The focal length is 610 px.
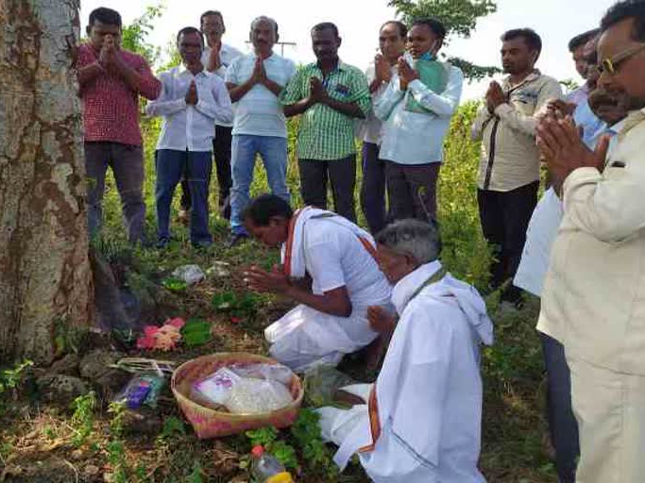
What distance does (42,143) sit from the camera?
9.80 ft

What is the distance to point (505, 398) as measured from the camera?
3516 mm

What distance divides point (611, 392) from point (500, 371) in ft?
6.05

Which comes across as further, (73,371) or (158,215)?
(158,215)

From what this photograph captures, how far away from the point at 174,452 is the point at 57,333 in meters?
0.96

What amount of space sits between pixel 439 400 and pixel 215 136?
4559 millimetres

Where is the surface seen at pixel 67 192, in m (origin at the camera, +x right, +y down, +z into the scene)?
(-1.29, -0.25, 3.07)

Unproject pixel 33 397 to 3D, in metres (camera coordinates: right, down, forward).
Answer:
(-1.37, 0.74, 2.88)

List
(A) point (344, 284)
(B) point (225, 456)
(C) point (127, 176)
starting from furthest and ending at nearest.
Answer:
(C) point (127, 176), (A) point (344, 284), (B) point (225, 456)

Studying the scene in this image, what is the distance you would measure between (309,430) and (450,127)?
331 inches

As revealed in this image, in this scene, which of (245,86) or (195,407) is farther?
(245,86)

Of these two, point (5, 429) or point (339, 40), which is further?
point (339, 40)

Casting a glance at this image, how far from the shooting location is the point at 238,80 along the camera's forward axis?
5.77m

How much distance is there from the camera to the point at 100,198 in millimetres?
4905

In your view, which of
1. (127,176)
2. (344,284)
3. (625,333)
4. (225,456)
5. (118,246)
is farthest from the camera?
(127,176)

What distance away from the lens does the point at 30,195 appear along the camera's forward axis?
2.99 metres

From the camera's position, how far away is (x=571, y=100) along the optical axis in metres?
3.66

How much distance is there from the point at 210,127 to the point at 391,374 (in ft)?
12.2

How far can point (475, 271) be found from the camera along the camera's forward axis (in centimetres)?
436

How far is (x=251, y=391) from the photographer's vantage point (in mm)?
2816

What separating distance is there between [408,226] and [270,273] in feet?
3.90

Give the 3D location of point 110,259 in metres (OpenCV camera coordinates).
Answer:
(-1.37, 0.12, 3.94)

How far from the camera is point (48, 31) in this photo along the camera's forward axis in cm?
295
